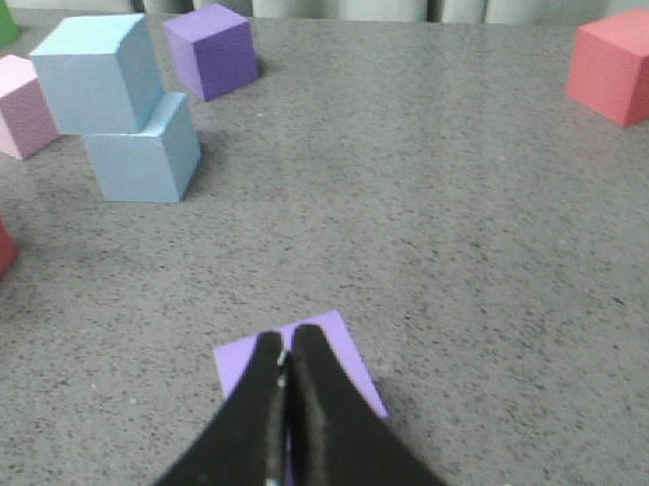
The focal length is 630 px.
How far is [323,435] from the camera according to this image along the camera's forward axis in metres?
0.081

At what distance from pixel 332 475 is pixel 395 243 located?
1.148 feet

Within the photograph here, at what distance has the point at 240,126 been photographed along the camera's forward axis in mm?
537

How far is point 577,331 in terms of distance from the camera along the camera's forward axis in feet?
1.180

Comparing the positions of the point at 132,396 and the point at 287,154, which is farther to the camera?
the point at 287,154

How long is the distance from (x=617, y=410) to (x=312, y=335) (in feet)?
0.867

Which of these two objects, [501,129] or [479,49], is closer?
[501,129]

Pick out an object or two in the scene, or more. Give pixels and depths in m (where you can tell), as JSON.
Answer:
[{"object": "deeper blue block", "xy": [146, 154], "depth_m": 0.438}, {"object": "pale sky blue block", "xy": [97, 71], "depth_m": 0.396}, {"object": "purple cube", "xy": [346, 352]}]

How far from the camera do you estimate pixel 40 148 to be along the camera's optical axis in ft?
1.754

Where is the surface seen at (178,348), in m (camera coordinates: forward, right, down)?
(0.368, -0.084, 0.061)

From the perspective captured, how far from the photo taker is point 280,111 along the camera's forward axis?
1.807 ft

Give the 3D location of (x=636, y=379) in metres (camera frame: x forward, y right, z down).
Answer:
(0.336, 0.156, 0.068)

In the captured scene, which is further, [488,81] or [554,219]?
[488,81]

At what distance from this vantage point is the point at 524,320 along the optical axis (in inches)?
14.45

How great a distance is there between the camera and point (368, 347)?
0.360 metres

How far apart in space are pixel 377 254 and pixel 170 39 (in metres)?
0.303

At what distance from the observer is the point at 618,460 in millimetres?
306

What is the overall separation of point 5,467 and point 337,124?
13.47 inches
